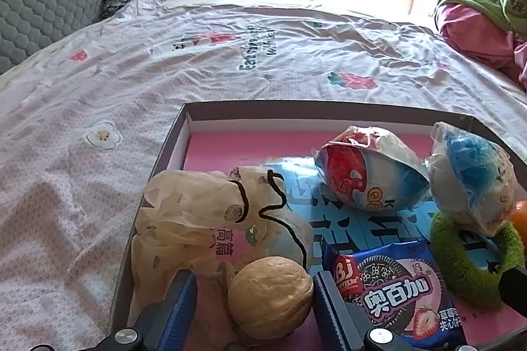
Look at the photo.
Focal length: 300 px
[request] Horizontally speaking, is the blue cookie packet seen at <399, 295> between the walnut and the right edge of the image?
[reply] Yes
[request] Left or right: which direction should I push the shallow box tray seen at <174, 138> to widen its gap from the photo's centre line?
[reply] Left
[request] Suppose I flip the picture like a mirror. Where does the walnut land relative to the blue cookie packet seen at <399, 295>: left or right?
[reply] Right
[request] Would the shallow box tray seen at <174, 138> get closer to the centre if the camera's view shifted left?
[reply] Yes
